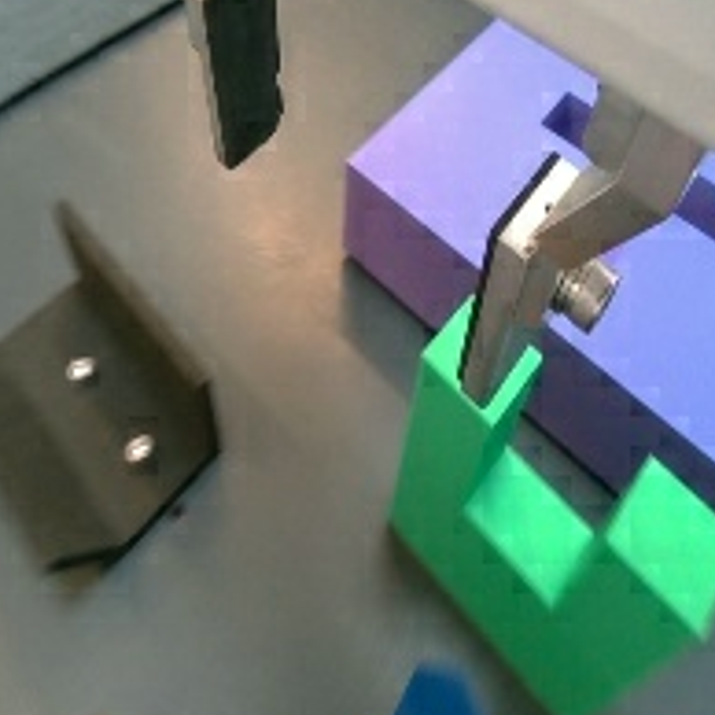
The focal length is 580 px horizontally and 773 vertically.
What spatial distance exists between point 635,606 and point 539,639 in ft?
0.188

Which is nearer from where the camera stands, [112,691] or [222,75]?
[222,75]

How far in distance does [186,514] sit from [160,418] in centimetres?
4.0

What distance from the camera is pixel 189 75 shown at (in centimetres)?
42.2

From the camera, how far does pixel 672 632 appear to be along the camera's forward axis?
0.168 metres

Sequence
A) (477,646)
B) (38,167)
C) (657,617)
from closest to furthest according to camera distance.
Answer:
(657,617) → (477,646) → (38,167)

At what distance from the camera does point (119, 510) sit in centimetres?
26.0

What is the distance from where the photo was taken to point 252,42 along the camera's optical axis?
0.455ft

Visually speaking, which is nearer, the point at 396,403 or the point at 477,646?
the point at 477,646

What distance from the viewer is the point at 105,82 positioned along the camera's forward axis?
1.351ft

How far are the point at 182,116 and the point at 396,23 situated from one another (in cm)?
18.5

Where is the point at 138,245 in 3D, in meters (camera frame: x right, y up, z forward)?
(-0.134, 0.051, 0.343)

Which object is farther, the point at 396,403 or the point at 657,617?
the point at 396,403

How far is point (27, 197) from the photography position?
1.163 ft

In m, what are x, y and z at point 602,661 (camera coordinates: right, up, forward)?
(0.083, -0.078, 0.199)

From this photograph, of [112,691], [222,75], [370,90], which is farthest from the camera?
[370,90]

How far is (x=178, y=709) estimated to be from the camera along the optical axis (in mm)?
231

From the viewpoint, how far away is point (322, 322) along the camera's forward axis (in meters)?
0.326

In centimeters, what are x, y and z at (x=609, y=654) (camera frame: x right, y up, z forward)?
(8.3, -7.4, 19.4)

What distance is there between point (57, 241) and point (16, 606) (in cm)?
17.0

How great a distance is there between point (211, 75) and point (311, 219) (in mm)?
228

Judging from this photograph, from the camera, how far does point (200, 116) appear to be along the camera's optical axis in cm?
40.1

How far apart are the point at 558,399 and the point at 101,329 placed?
239 millimetres
